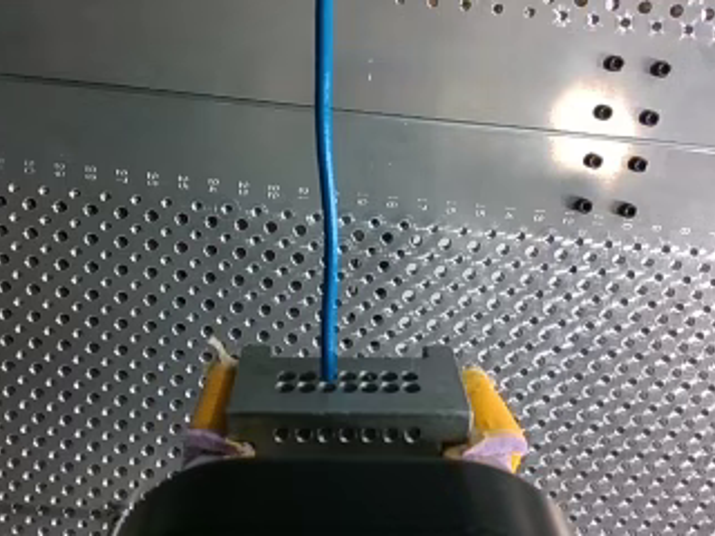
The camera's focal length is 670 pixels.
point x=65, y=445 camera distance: 49.7 centimetres
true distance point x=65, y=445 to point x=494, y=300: 33.5 centimetres
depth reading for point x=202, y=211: 44.8 centimetres
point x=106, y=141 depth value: 43.3 centimetres
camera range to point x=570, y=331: 48.2 centimetres
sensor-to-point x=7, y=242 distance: 44.9 centimetres
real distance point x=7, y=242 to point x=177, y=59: 16.9 centimetres
